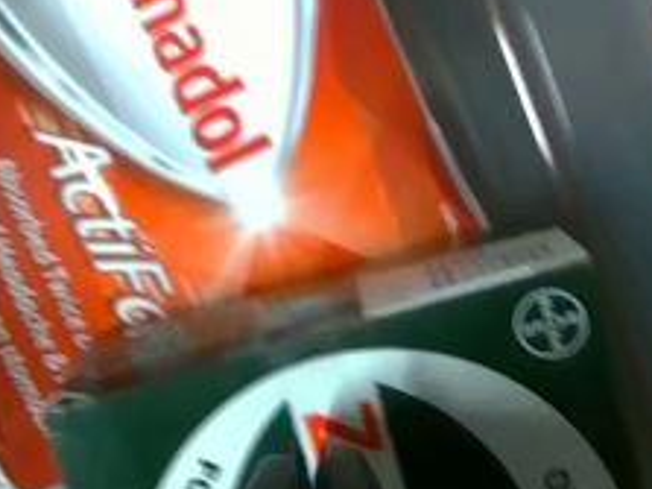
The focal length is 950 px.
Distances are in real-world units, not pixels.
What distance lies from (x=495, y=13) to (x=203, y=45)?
62 mm

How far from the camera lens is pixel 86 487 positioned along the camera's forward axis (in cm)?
10.3

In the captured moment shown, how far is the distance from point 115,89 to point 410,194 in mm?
40

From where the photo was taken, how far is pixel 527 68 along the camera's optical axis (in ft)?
0.526

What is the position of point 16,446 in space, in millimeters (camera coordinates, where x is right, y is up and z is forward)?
(-42, -27, 129)

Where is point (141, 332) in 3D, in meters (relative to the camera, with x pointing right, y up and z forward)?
(-0.023, -0.011, 0.118)

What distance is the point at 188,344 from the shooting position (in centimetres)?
10.8

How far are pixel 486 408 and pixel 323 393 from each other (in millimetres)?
17

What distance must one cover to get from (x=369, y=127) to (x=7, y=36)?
0.161 feet

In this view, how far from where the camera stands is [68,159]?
4.81 inches

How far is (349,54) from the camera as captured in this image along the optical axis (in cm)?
12.1

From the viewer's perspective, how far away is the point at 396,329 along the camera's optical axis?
0.099 m

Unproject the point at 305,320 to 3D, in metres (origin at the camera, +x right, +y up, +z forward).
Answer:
(-0.002, -0.008, 0.103)

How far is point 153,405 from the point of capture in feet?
0.328

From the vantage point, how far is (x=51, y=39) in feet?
0.398

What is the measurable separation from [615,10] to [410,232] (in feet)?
0.216

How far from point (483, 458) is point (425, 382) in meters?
0.010

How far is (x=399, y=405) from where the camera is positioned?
100 mm
